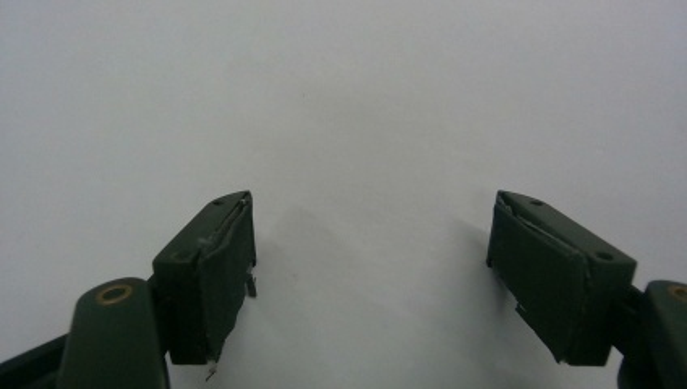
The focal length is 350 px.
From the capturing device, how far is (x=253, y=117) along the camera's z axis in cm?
13.4

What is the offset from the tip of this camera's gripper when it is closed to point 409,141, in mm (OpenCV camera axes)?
(15, -26, 16)

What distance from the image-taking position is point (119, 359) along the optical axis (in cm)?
4.5

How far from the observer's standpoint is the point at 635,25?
0.16 meters

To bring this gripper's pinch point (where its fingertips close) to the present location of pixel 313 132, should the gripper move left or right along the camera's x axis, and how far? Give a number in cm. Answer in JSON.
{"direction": "left", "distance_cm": 2.0}

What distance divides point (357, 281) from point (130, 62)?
13.4 centimetres

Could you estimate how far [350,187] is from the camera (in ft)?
0.39

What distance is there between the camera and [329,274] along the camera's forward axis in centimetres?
10.5

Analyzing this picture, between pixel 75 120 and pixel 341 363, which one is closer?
pixel 341 363

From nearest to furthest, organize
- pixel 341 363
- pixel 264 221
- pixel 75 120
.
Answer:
1. pixel 341 363
2. pixel 264 221
3. pixel 75 120

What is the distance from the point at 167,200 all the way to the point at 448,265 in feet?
0.30

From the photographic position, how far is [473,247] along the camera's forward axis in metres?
0.11

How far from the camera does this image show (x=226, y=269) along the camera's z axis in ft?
0.23

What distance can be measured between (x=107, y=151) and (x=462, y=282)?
13.0 centimetres

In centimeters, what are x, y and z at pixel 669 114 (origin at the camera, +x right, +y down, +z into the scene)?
(12.7, -3.1, 13.6)

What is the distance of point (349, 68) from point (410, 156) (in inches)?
1.95

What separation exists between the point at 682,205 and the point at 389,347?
0.11 metres

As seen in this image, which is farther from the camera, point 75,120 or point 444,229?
point 75,120

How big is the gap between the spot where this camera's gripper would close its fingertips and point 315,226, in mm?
18

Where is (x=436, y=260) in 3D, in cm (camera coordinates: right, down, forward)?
(2.8, 2.0, 10.7)

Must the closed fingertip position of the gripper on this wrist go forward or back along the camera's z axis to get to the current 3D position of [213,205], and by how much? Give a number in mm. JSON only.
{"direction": "back", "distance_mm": 30}

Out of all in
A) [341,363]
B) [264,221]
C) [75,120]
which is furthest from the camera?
[75,120]

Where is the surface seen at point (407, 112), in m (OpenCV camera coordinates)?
(0.025, -0.031, 0.136)

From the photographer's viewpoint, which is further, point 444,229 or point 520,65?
point 520,65

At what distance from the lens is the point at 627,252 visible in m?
0.11

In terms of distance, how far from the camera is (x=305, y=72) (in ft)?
0.48
